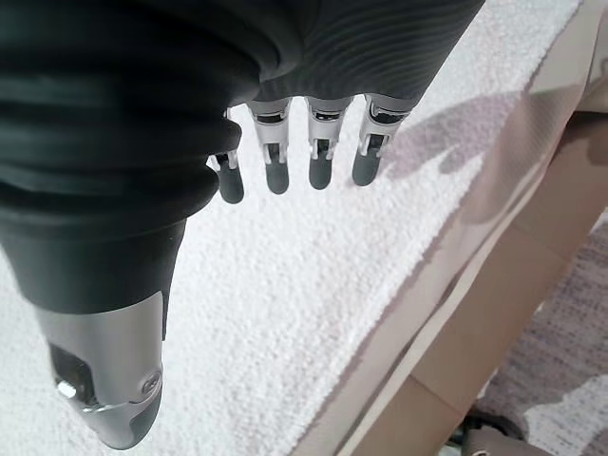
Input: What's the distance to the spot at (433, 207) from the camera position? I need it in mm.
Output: It's 245 mm away.
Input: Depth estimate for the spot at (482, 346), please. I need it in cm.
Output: Close to 34.9 cm.
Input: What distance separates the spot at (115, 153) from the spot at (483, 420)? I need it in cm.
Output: I get 63.0 cm.
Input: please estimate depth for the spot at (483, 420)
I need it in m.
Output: Looks like 0.486 m.
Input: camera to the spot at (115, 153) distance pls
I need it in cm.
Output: Maybe 4.7 cm.
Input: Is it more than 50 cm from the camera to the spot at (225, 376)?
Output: No.
